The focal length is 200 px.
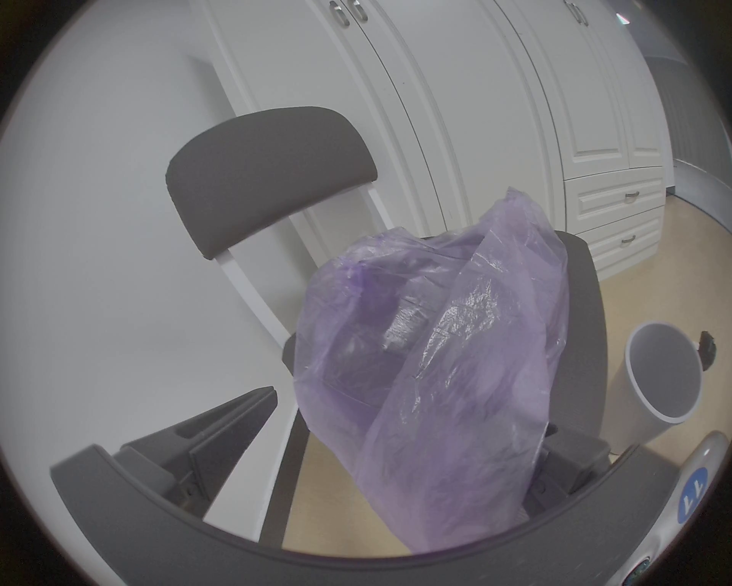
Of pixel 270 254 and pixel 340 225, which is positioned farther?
pixel 270 254

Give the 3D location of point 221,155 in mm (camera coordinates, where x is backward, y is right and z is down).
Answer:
(-219, -217, -210)

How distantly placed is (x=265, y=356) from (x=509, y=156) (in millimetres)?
892

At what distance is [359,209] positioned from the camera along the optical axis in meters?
0.490

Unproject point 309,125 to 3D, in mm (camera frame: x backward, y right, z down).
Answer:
(-296, -106, -319)

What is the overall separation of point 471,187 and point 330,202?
36.9cm

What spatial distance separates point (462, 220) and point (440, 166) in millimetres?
155

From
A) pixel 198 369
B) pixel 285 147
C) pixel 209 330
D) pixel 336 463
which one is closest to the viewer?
pixel 285 147

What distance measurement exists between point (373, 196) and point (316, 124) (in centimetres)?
19.6

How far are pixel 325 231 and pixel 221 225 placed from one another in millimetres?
331

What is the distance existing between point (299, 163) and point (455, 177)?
1.211 feet

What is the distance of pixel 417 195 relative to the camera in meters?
0.464

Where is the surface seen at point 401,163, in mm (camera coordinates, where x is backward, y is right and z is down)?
(-423, 88, -317)

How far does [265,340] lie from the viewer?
0.578 m

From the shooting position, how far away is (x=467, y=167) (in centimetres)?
40.6

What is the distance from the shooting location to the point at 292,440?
0.519 metres

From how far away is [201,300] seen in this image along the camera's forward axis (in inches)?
16.49

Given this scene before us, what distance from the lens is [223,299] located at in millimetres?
488

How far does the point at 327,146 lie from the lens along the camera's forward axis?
320mm

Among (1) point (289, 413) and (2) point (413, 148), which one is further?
(1) point (289, 413)

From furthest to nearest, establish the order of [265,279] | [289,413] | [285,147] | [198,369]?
1. [265,279]
2. [289,413]
3. [198,369]
4. [285,147]

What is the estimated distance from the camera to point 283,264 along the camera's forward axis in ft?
2.497
